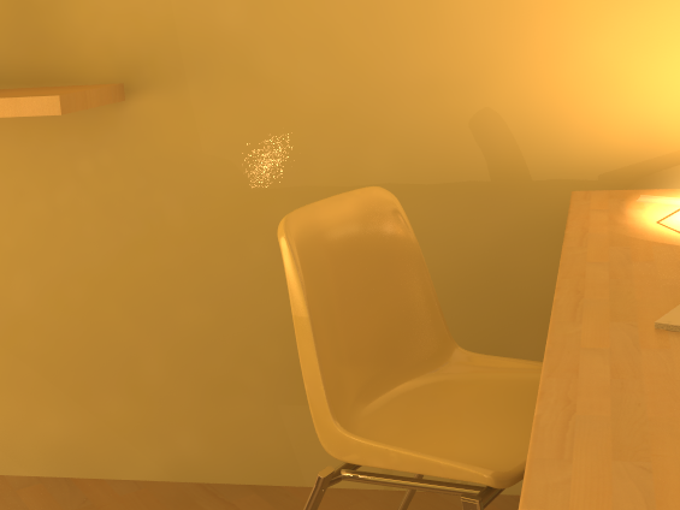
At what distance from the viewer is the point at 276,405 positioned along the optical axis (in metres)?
2.55

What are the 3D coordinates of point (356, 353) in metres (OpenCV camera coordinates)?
(0.03, 0.17, 1.90)

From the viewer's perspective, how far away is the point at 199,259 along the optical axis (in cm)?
251

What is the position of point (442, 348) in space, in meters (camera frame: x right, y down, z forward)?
(0.20, 0.18, 2.05)

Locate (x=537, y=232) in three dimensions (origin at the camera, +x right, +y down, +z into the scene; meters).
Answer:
(0.43, -0.05, 2.31)

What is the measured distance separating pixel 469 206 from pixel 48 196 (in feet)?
3.31

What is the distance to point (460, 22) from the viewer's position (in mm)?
2237

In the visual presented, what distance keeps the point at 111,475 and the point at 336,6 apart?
50.6 inches

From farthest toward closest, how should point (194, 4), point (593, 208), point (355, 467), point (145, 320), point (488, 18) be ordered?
point (145, 320) → point (194, 4) → point (488, 18) → point (593, 208) → point (355, 467)

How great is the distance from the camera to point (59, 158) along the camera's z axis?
8.32 feet

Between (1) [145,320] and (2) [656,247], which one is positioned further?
(1) [145,320]

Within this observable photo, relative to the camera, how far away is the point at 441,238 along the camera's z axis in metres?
2.36

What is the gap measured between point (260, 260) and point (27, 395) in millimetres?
720

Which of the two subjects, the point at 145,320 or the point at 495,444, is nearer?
the point at 495,444

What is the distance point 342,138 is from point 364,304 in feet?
1.82

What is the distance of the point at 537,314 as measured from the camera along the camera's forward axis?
2.35 m

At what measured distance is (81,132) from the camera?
251 cm

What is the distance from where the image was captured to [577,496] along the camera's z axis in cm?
86

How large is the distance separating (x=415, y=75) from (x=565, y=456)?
1.46 meters

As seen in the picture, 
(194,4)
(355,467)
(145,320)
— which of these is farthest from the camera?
(145,320)

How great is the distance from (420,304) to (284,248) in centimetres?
39

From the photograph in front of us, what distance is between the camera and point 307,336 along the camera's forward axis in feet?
5.69

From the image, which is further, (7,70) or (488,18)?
(7,70)
